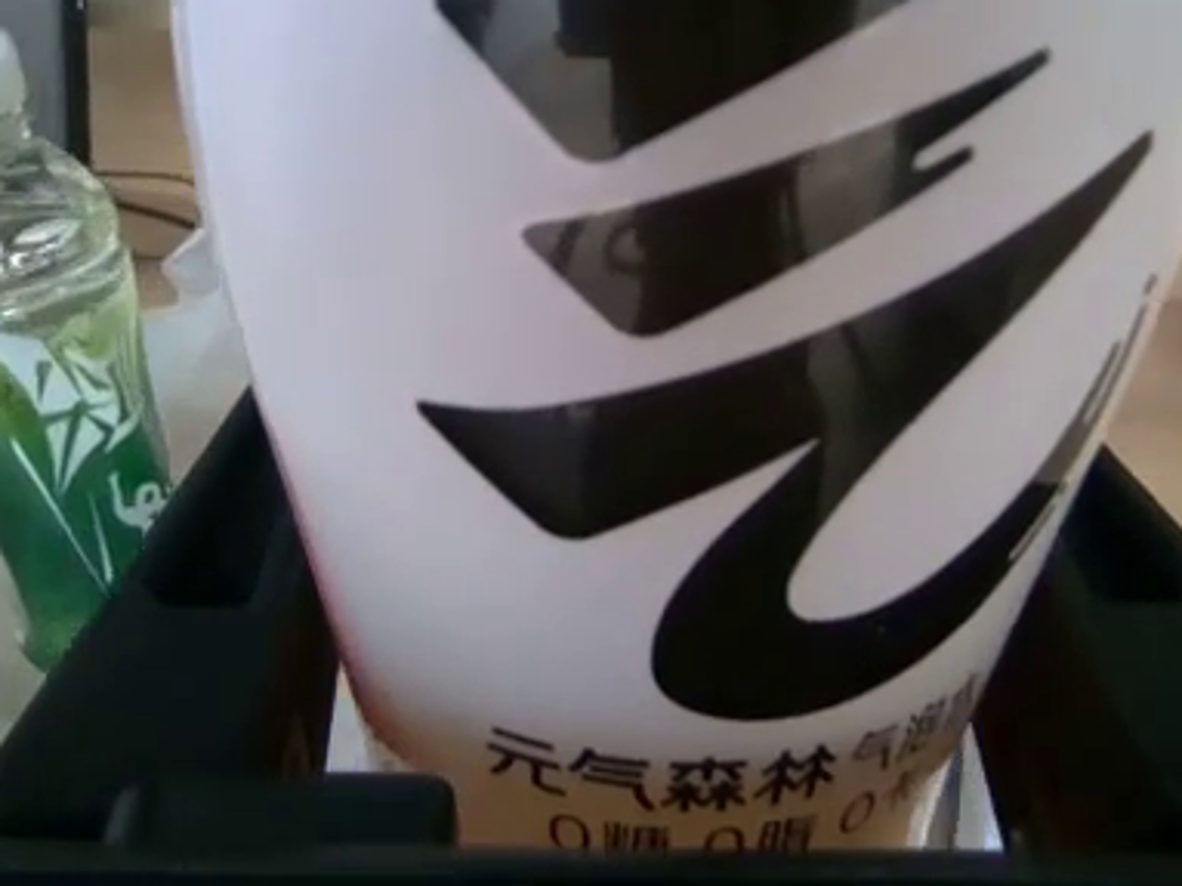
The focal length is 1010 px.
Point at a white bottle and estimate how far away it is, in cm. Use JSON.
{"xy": [705, 125], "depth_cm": 5.1}
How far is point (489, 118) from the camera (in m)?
0.052
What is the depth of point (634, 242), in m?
0.054
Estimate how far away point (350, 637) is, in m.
0.082
